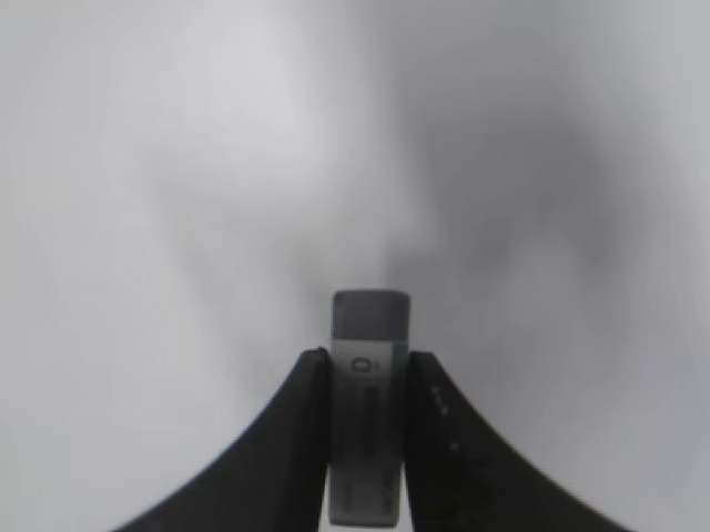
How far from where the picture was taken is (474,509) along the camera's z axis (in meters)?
0.07

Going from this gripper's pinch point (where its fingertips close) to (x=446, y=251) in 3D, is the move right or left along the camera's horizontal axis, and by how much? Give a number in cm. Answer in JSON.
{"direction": "right", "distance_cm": 2.5}

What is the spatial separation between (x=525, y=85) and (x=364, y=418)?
0.314 feet

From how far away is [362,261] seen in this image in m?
0.16

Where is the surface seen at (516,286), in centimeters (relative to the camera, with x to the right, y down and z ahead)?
(4.8, 1.2, 16.5)

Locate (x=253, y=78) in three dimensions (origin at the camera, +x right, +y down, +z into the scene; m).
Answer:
(-0.028, -0.046, 0.148)

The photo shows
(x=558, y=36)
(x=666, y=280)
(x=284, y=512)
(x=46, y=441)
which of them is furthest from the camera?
(x=46, y=441)

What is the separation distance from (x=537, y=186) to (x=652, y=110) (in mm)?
35

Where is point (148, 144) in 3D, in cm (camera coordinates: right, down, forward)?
(-5.8, -2.9, 15.5)

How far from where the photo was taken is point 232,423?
7.19 inches

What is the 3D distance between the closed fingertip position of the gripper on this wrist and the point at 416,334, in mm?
53

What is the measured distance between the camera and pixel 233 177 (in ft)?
0.52

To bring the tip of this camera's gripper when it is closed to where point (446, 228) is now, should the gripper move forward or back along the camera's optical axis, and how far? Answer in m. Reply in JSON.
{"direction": "forward", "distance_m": 0.039}

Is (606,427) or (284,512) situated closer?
(284,512)

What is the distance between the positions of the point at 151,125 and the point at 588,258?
0.430 ft

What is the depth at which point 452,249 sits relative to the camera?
0.16 metres

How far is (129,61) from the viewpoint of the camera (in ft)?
0.48

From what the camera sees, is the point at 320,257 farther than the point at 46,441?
No

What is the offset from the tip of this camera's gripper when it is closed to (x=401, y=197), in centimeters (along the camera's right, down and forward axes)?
(1.1, -4.6, 3.7)

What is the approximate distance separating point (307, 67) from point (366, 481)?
0.10m

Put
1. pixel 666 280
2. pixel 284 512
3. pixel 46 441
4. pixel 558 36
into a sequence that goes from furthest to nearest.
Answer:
pixel 46 441 → pixel 666 280 → pixel 558 36 → pixel 284 512

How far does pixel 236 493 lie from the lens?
0.07 meters

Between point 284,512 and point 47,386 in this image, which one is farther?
point 47,386

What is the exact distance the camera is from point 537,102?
148 mm

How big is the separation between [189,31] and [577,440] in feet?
0.56

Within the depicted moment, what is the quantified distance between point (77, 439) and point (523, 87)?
0.590 ft

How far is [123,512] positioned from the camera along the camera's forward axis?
0.637ft
